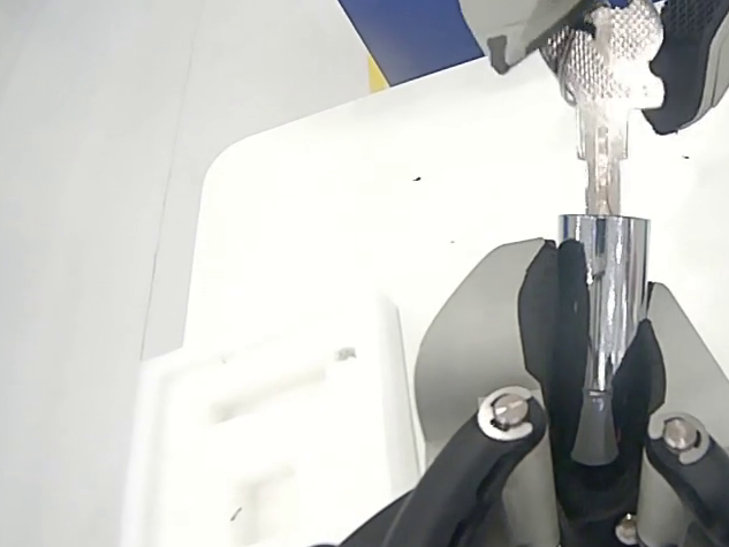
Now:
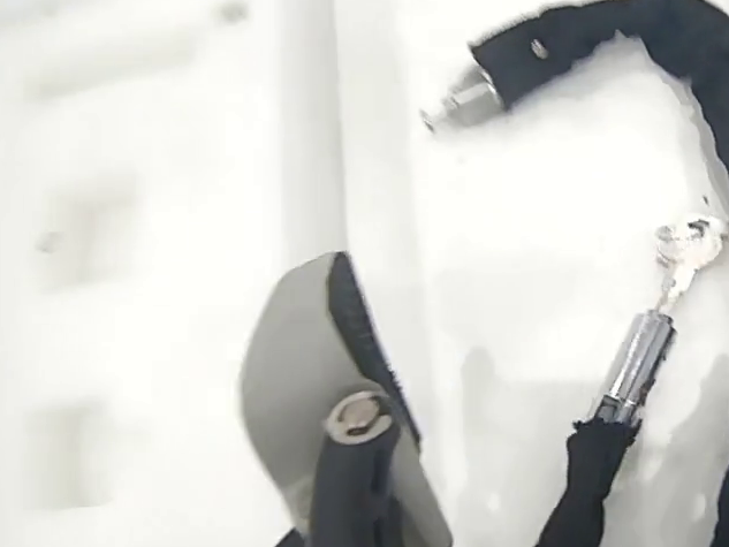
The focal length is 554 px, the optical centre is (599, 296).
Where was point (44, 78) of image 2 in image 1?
[222, 404]
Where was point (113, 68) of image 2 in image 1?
[269, 394]
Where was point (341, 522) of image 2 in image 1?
on the gripper
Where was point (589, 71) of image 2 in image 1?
hidden
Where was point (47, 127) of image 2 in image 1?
[227, 436]
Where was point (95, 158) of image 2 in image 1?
[261, 454]
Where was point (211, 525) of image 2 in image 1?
out of view
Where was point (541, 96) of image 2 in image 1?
hidden
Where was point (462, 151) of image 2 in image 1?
hidden
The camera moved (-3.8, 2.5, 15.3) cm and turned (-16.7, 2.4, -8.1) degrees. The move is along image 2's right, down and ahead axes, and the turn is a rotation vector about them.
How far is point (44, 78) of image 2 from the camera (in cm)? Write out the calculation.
In image 1: (222, 404)
Lens distortion: too large to triangulate
Depth ≈ 24.3 cm
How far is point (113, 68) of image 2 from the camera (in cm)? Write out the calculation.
In image 1: (269, 394)
Lens distortion: too large to triangulate
Depth ≈ 24.2 cm
